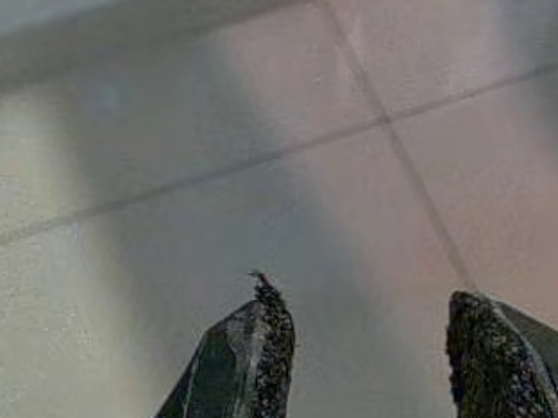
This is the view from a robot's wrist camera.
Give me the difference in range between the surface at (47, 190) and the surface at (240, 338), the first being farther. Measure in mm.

roughly 866 mm

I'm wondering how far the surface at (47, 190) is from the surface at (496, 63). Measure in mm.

roughly 624 mm

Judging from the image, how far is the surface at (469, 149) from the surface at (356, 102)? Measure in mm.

roughly 165 mm

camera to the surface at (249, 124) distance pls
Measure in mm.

roughly 973 mm

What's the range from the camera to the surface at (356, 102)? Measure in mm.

roughly 970 mm

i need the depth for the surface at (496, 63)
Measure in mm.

roughly 971 mm

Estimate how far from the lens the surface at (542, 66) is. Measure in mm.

roughly 956 mm

